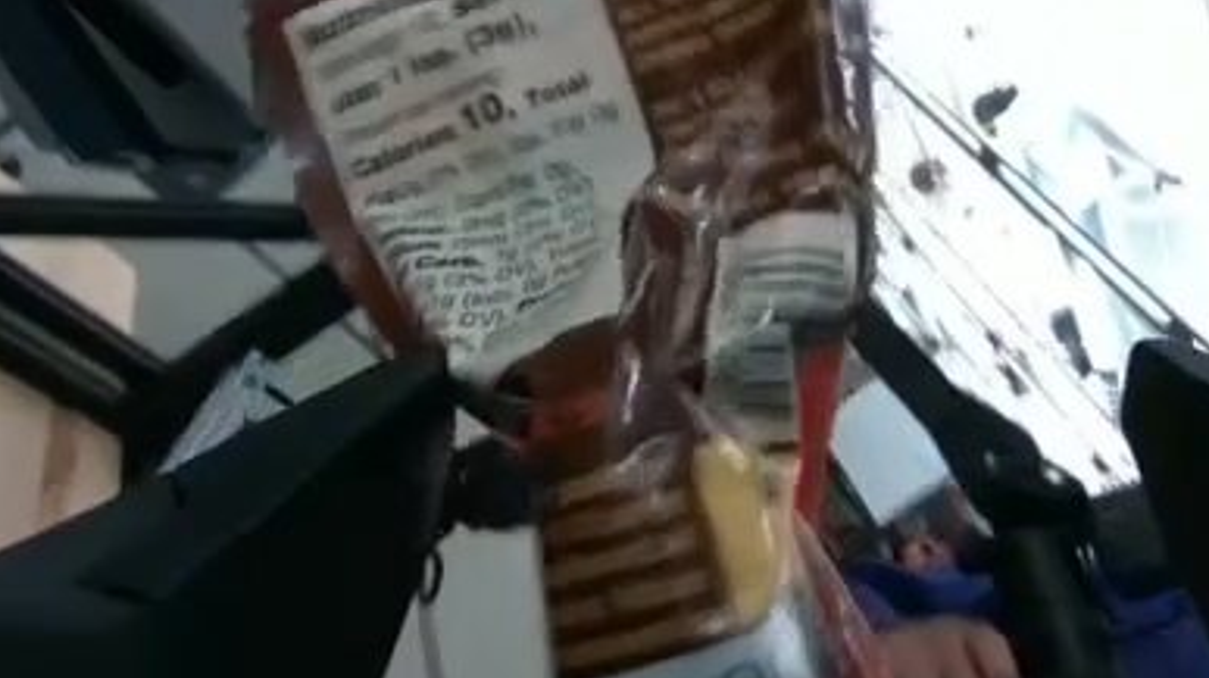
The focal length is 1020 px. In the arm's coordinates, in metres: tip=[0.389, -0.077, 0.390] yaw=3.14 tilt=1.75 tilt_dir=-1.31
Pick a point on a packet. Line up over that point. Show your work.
Packet: pixel (579, 123)
Spot straight below the gripper: (762, 405)
Error right in the image ≈ -0.037 m
Error up in the image ≈ 0.004 m
Image right, in the arm's axes = (cos(yaw), sin(yaw)) = (cos(3.14), sin(3.14)) = (-1.000, 0.002)
Image up, in the arm's axes = (-sin(yaw), cos(yaw)) = (-0.002, -1.000)
Move = error right * image right + error up * image up = -0.037 * (-1.000, 0.002) + 0.004 * (-0.002, -1.000) = (0.037, -0.004) m
New position = tip + move = (0.389, -0.077) + (0.037, -0.004) = (0.426, -0.081) m
Length of the move = sqrt(0.037^2 + (-0.004)^2) = 0.037 m
Lined up already (within 0.02 m)? 0.037 >= 0.02, so no
